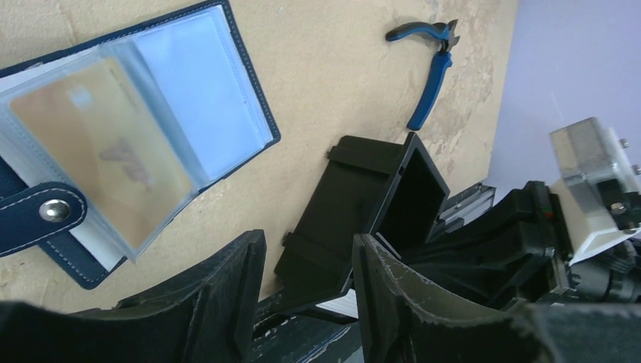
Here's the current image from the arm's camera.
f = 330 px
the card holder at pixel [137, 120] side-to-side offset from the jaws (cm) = left by 9.4
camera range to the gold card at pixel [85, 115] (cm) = 15.5
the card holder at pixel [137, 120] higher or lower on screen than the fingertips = higher
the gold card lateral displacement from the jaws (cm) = left by 10.8
